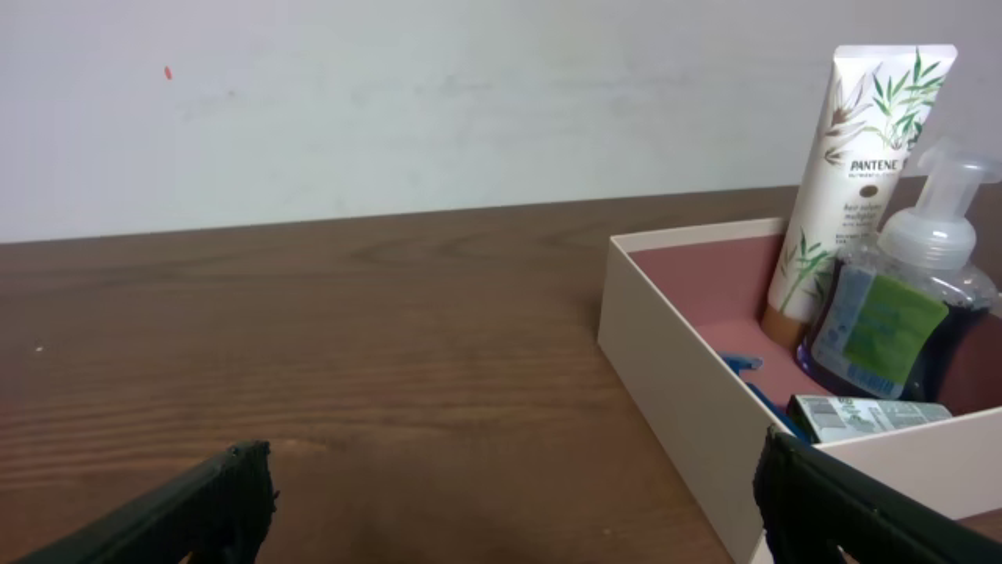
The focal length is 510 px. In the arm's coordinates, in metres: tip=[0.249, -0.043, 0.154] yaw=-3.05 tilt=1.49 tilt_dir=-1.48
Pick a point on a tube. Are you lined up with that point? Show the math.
Tube: at (854, 149)
Spot straight below the gripper: below the picture
Gap right in the picture: about 0.220 m
Gap up in the picture: about 0.248 m
Picture right, in the arm's axes = (cos(yaw), sin(yaw)) = (cos(-3.05), sin(-3.05)) = (-0.996, -0.091)
Picture up, in the arm's axes = (-sin(yaw), cos(yaw)) = (0.091, -0.996)
Move = gap right * picture right + gap up * picture up = 0.220 * (-0.996, -0.091) + 0.248 * (0.091, -0.996) = (-0.197, -0.267) m
Goal = tip + move = (0.249, -0.043) + (-0.197, -0.267) = (0.052, -0.310) m
Distance to move = sqrt((-0.197)^2 + (-0.267)^2) = 0.332 m
Lined up (within 0.02 m)? 0.332 >= 0.02, so no
